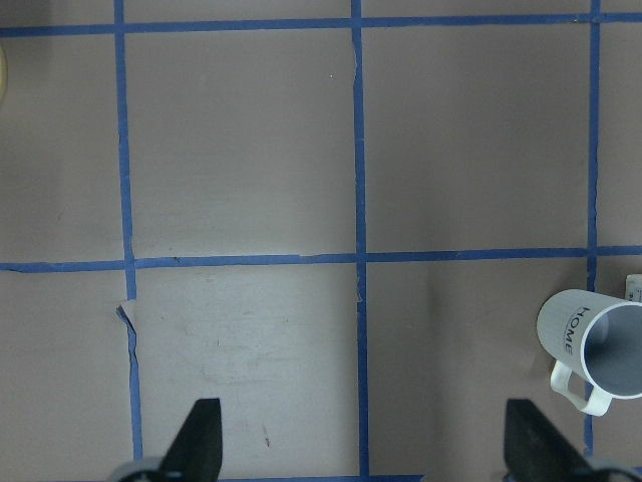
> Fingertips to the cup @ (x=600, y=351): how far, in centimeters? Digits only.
41.5
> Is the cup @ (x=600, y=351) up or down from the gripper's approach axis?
down
